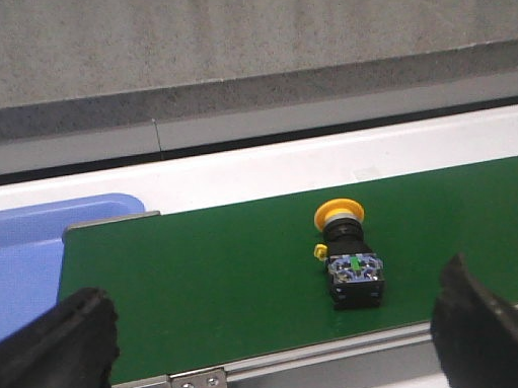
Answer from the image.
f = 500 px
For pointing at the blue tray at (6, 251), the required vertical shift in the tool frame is down.
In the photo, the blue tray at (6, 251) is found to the left of the gripper.
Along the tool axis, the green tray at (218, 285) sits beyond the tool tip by 22 cm.
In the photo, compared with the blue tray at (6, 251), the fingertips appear lower.
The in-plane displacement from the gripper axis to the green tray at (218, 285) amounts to 4 cm to the left and 11 cm down.
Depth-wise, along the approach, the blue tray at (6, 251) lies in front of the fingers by 33 cm.
